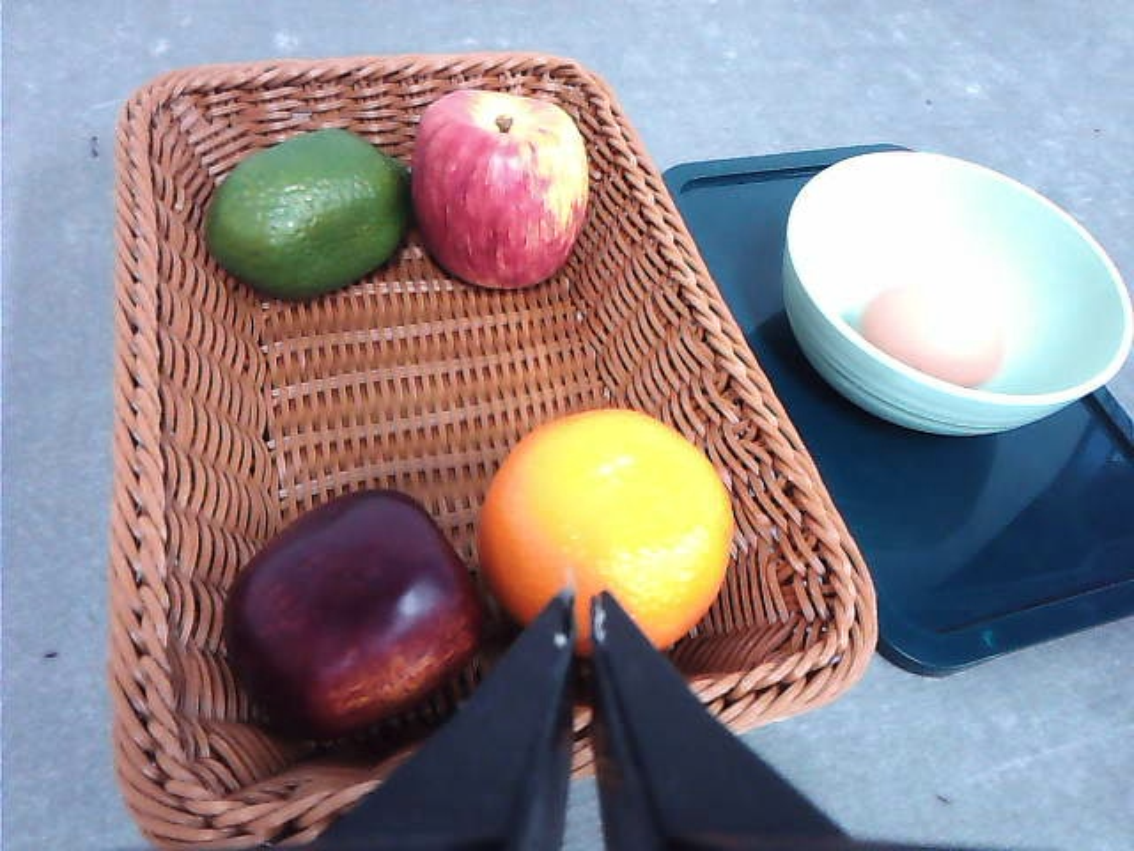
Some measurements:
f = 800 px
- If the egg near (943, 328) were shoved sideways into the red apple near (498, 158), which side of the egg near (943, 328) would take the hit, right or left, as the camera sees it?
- left
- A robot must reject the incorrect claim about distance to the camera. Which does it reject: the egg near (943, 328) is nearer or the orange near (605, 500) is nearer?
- the egg is nearer
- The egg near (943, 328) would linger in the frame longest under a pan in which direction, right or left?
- right
